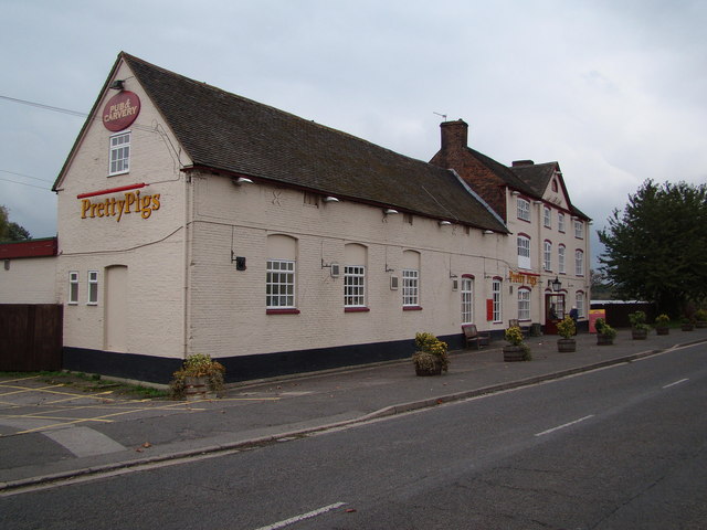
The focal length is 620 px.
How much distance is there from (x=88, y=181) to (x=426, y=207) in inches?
477

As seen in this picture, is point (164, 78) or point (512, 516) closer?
point (512, 516)

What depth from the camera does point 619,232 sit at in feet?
152

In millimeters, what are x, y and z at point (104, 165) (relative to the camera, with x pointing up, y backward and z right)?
(2824, -17562, -7036)

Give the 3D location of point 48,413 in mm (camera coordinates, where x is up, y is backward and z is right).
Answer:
(-2924, -12234, -6010)

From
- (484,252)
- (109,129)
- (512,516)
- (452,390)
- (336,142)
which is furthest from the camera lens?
(484,252)

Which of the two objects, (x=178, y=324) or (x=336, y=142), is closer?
(x=178, y=324)

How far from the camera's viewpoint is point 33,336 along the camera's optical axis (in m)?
18.3

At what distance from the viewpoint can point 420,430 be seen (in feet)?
33.0

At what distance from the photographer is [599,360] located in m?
20.9

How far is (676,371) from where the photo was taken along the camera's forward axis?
17656mm

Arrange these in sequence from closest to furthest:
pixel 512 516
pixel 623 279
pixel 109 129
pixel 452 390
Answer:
pixel 512 516 < pixel 452 390 < pixel 109 129 < pixel 623 279

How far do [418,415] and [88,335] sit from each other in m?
10.6

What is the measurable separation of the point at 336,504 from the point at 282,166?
43.1 ft

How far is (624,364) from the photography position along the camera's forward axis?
2031 centimetres

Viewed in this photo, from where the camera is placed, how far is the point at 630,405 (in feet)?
39.1

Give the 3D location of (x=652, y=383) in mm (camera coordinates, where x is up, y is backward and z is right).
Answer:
(-2899, -15180, 7295)

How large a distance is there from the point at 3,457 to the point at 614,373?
1533cm

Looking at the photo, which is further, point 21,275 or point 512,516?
point 21,275

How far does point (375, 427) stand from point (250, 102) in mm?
13931

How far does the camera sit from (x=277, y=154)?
18703mm

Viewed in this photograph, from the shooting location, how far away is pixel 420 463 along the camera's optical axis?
25.6ft

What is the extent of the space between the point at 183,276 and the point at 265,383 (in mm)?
3569
